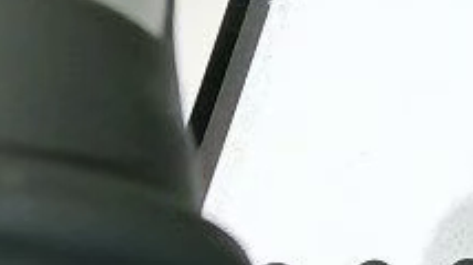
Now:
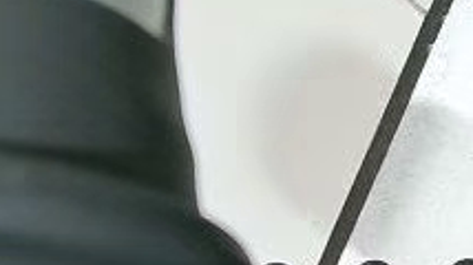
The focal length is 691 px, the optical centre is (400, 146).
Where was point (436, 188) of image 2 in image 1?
[280, 121]
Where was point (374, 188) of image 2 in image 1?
[227, 128]
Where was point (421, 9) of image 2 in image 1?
out of view
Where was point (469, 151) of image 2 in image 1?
[306, 84]
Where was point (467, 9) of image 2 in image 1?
out of view
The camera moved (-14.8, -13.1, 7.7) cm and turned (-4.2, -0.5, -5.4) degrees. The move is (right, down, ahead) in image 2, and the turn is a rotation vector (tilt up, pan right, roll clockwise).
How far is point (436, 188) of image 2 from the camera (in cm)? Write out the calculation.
In image 1: (280, 121)
Lens distortion: small
Corrected for the turn = (280, 121) rotated by (4.2, 0.5, 5.4) degrees = (291, 59)
Shift in x = 291 − 436 = -145 px
Pixels from centre = 291 − 400 = -109 px
Depth = (focal length × move right − pixels from centre × move ahead) ÷ shift = (691 × (-14.8) − (-109) × 7.7) ÷ (-145) = (-10226.8 − (-839.3)) ÷ (-145) = -9387.5 ÷ (-145) = 64.7 cm
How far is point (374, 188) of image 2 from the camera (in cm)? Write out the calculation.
In image 1: (227, 128)
Lens distortion: small
Corrected for the turn = (227, 128) rotated by (4.2, 0.5, 5.4) degrees = (237, 61)
Shift in x = 237 − 374 = -137 px
Pixels from centre = 237 − 400 = -163 px
Depth = (focal length × move right − pixels from centre × move ahead) ÷ shift = (691 × (-14.8) − (-163) × 7.7) ÷ (-137) = (-10226.8 − (-1255.1)) ÷ (-137) = -8971.7 ÷ (-137) = 65.5 cm
